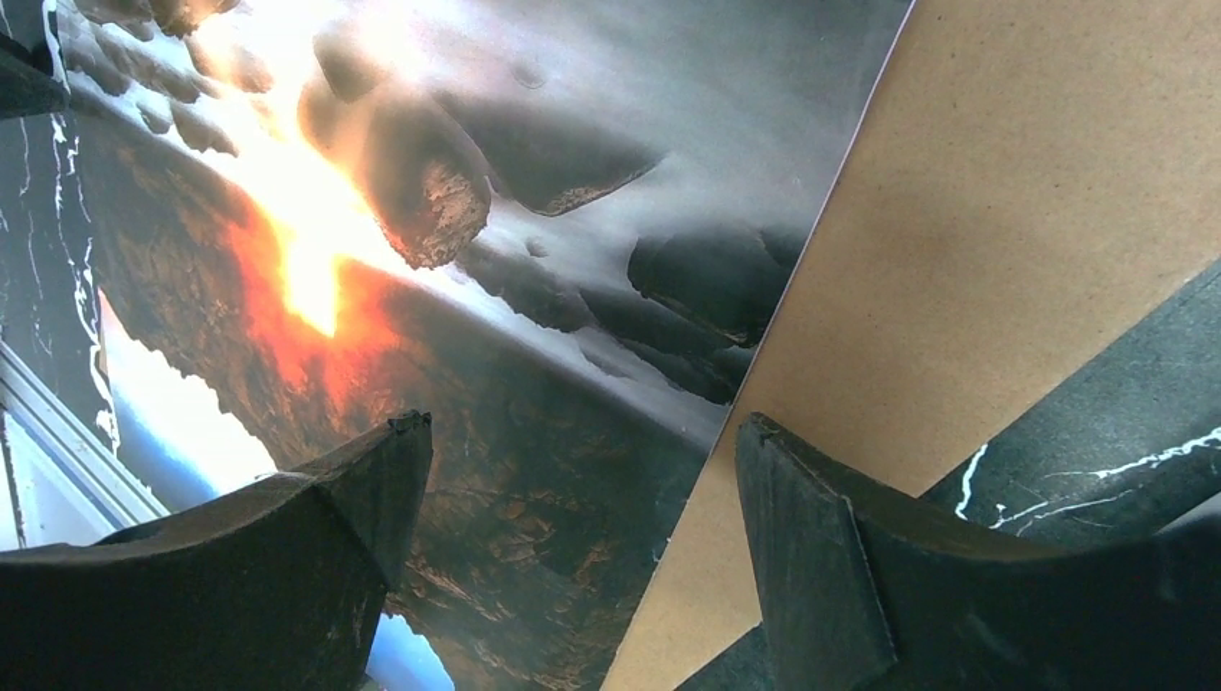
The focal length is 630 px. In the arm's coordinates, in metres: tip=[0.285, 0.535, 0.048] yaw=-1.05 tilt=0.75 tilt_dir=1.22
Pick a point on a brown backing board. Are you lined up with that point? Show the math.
Brown backing board: pixel (1020, 222)
Spot straight below the gripper: (624, 395)
Gap right in the image ≈ 0.082 m
Gap up in the image ≈ 0.051 m
Image right, in the arm's axes = (cos(yaw), sin(yaw)) = (cos(-1.05), sin(-1.05)) = (0.498, -0.867)
Image up, in the arm's axes = (-sin(yaw), cos(yaw)) = (0.867, 0.498)
Move = gap right * image right + gap up * image up = 0.082 * (0.498, -0.867) + 0.051 * (0.867, 0.498) = (0.085, -0.046) m
Target = tip + move = (0.285, 0.535) + (0.085, -0.046) = (0.370, 0.489) m
Distance to move = sqrt(0.085^2 + (-0.046)^2) = 0.097 m
Lined up (within 0.02 m)? 0.097 >= 0.02, so no
